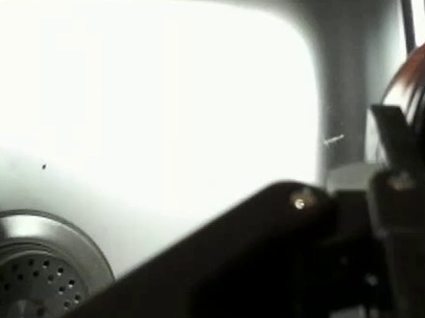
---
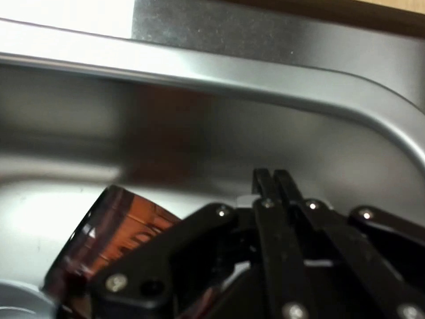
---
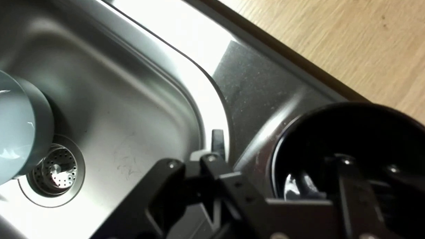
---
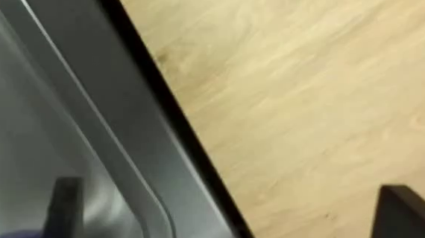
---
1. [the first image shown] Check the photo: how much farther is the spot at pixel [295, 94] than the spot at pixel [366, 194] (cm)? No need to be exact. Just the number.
28
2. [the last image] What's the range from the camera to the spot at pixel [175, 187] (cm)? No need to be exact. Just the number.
52
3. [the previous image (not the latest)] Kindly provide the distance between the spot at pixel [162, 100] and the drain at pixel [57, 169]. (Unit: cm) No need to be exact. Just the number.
21
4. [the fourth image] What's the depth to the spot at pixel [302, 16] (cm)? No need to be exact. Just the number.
50
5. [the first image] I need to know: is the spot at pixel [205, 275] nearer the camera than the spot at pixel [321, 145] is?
yep
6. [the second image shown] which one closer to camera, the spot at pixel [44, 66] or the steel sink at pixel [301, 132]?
spot at pixel [44, 66]
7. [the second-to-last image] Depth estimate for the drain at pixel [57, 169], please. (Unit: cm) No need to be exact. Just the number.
41
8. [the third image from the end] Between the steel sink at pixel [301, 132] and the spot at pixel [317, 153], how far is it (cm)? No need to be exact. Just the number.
3
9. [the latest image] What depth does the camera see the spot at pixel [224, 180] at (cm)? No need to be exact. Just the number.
53
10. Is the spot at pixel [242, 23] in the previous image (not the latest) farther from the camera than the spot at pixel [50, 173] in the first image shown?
nope
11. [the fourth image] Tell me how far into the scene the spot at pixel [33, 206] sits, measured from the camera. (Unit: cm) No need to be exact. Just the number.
64
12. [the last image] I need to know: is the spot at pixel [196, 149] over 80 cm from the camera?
nope
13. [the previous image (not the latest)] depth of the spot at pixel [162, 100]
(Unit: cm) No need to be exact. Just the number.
38
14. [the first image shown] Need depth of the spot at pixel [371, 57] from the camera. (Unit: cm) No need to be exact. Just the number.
36
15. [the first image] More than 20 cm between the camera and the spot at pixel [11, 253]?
yep
